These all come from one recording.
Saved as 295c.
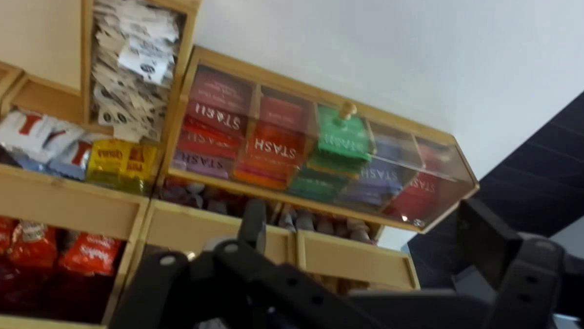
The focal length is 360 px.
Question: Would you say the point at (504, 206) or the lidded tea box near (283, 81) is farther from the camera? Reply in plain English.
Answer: Depth comparison of the point at (504, 206) and the lidded tea box near (283, 81): the farther is the point at (504, 206).

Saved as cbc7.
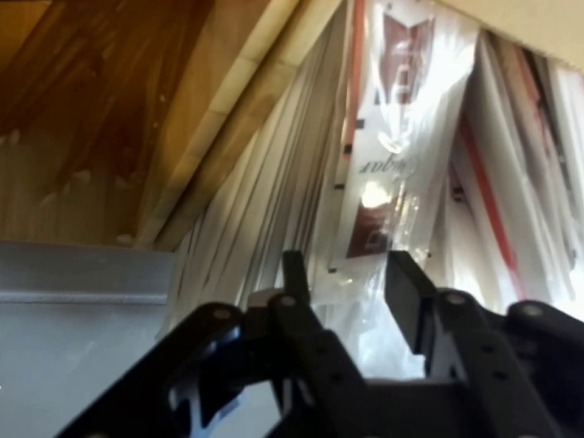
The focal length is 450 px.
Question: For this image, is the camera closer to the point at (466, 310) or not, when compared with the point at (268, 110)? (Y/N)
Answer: Y

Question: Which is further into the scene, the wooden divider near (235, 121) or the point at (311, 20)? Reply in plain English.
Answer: Looking at the wooden divider near (235, 121) and the point at (311, 20), the one further back is the wooden divider near (235, 121).

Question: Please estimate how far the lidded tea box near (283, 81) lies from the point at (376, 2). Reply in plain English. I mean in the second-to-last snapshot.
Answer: The segment joining the lidded tea box near (283, 81) and the point at (376, 2) has a length of 0.126 meters.

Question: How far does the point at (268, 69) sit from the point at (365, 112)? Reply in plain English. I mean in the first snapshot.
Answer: The estimated distance from the point at (268, 69) to the point at (365, 112) is 0.128 meters.

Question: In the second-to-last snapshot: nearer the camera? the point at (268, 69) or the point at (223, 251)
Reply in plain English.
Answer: For the point at (268, 69) versus the point at (223, 251), closer to the camera is the point at (223, 251).

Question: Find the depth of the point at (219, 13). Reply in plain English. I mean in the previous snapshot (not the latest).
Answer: The point at (219, 13) is at a depth of 0.364 meters.

